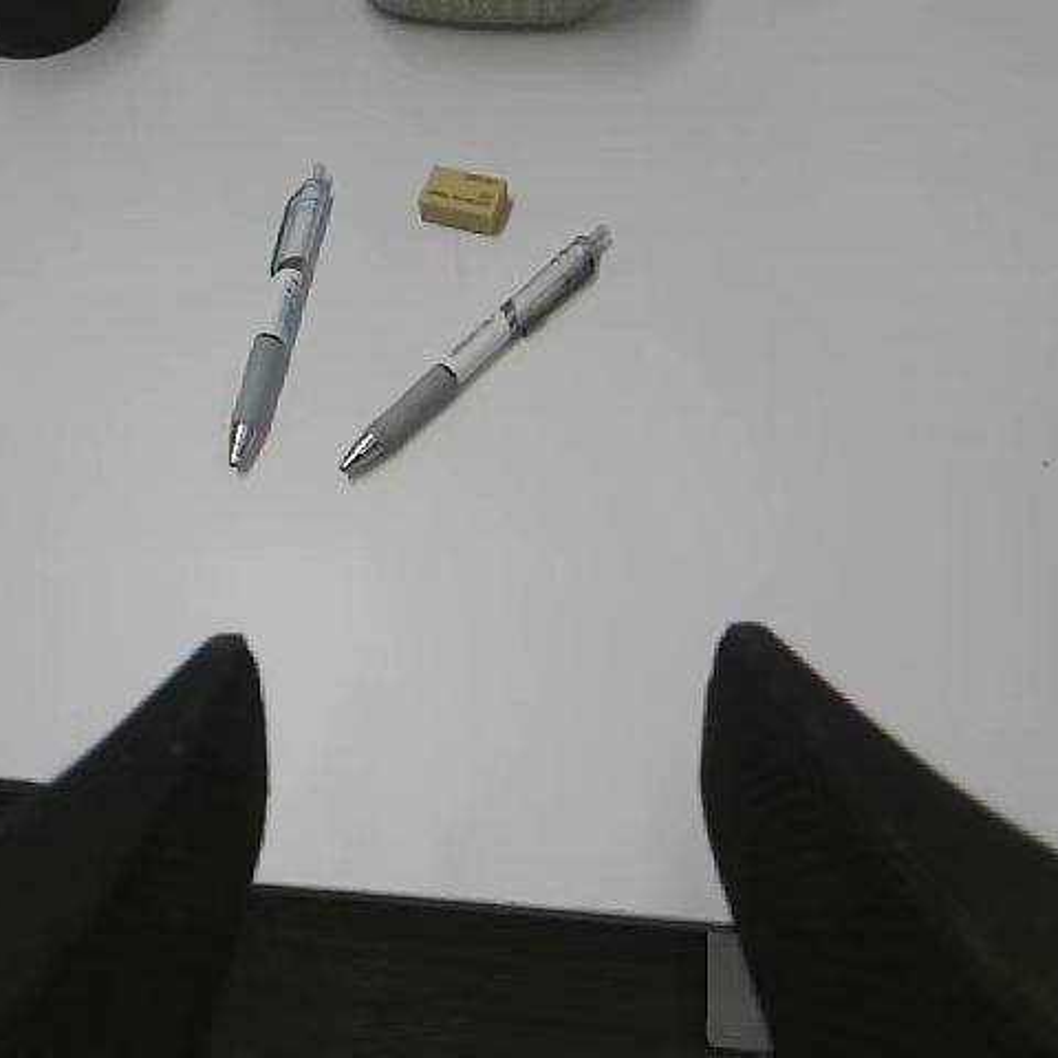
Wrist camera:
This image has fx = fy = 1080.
### Would the eraser make it through a 4.6 centimeters-wide passage? Answer yes or no.
yes

### Checking: how far is the eraser from my camera right now (cm)?
43.4 centimeters

### Quick question, how long is the eraser (cm)?
3.5 centimeters

